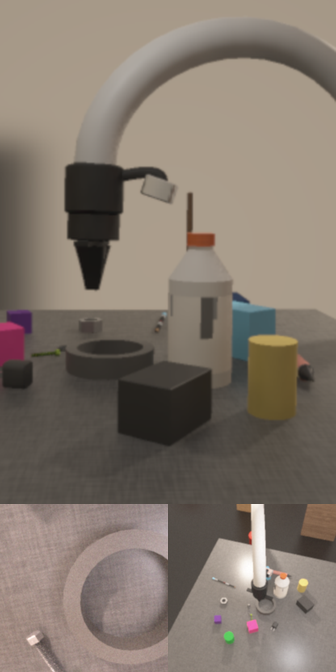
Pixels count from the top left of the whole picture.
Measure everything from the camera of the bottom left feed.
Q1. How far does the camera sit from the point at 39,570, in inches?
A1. It's roughly 7.6 in from the lens.

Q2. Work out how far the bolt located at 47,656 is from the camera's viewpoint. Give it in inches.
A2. About 7.9 in.

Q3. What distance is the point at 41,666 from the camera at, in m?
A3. Roughly 0.213 m.

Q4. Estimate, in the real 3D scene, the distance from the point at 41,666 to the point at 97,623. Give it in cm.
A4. Best guess: 6.5 cm.

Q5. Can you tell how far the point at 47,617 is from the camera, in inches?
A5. 8.0 in.

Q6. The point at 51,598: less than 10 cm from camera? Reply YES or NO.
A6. NO

